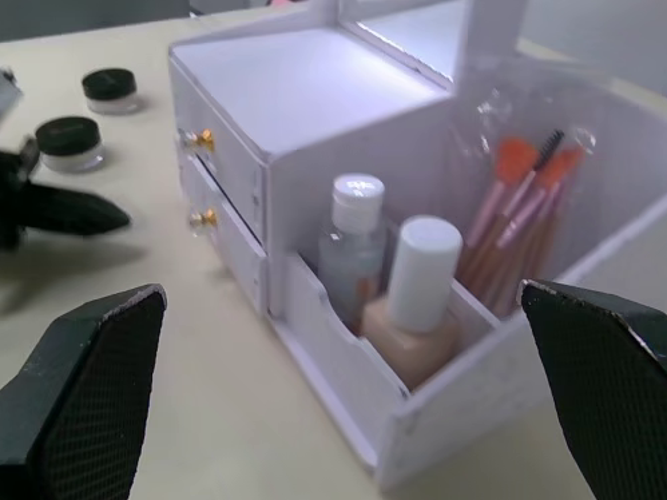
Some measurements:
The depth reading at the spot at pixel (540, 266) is 32.4 cm.
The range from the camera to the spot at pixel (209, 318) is 31.7 cm.
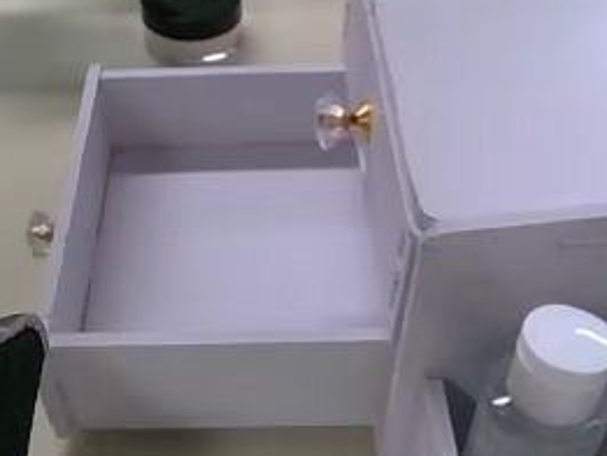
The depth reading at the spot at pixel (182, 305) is 34.9 cm.
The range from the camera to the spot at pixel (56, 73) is 45.8 cm.
